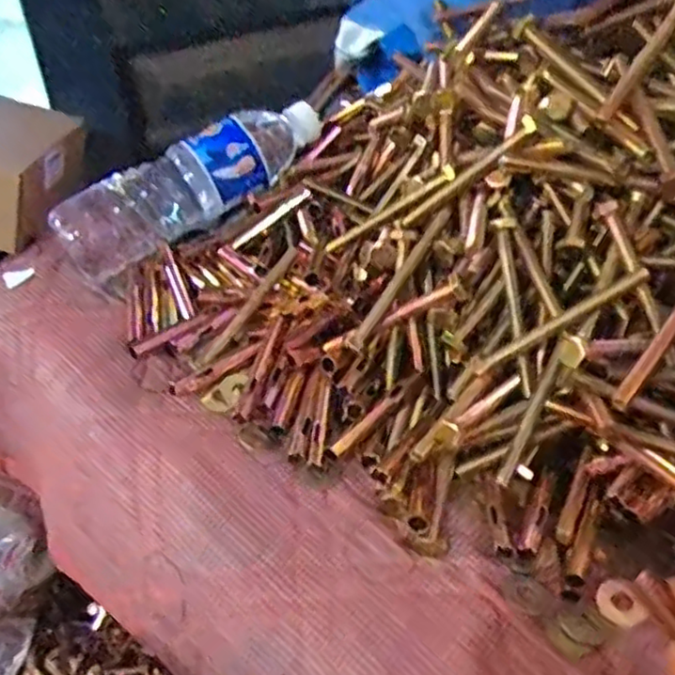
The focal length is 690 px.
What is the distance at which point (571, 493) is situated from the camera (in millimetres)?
392

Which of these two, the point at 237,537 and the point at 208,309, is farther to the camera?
the point at 208,309

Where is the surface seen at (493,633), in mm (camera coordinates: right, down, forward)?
(77, 147, 342)

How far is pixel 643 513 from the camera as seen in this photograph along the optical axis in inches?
13.96

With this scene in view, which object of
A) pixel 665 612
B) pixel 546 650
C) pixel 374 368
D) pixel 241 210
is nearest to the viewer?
pixel 665 612

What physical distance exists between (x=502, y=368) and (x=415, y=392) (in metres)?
0.060

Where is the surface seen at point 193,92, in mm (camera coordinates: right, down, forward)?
(-164, -279, 785)

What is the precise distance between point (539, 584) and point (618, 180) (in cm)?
22.8

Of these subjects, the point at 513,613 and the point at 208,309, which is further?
the point at 208,309

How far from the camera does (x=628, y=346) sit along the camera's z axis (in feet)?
1.228

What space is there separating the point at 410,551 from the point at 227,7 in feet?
2.083

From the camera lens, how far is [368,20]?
2.018 feet

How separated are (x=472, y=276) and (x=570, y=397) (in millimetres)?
91

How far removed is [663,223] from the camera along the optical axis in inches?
16.51

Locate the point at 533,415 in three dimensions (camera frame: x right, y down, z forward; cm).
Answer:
(11.1, 4.4, 39.2)

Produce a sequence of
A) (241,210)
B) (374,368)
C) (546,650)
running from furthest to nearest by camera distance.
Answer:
(241,210)
(374,368)
(546,650)

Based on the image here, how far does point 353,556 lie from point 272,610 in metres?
0.052

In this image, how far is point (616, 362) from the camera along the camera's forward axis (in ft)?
1.221

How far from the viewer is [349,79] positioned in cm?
69.3

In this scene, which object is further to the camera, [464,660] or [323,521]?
[323,521]

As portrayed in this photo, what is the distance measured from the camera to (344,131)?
0.566 m

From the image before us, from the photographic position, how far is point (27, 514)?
0.672 metres

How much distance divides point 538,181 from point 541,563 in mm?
225
